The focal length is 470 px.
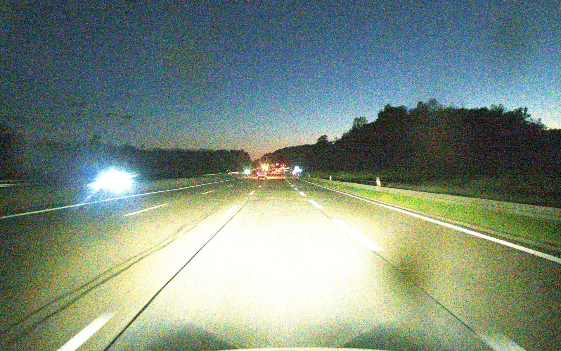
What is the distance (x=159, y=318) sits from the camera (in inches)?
199

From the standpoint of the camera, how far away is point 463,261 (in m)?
8.70

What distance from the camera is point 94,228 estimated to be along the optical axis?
13162 millimetres

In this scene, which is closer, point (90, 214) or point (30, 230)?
point (30, 230)

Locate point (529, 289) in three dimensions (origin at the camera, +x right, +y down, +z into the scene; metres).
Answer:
(3.42, 1.56, 6.60)

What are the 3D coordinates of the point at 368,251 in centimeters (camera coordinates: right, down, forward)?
(170, 154, 968)

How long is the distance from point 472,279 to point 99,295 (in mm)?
5417

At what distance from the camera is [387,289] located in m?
6.52

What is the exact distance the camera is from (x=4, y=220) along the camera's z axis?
595 inches

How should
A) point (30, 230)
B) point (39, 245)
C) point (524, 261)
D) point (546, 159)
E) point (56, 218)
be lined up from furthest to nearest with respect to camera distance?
point (546, 159) → point (56, 218) → point (30, 230) → point (39, 245) → point (524, 261)

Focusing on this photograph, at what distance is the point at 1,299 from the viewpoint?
19.1 feet

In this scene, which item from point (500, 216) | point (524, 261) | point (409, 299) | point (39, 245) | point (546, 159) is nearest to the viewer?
point (409, 299)

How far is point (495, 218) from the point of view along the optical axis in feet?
45.8

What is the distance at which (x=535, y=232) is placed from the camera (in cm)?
1148

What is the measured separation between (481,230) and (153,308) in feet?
36.2

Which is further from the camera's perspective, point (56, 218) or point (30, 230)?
point (56, 218)

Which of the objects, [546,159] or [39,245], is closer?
[39,245]

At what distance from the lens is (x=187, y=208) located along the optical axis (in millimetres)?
20633

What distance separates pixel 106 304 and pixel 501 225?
11.3 meters

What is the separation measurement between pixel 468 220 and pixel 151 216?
11036 millimetres

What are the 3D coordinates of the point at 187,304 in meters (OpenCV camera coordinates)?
(-1.16, 1.50, 5.64)

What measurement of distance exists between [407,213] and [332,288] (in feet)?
43.8

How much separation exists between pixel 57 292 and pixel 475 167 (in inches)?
3168
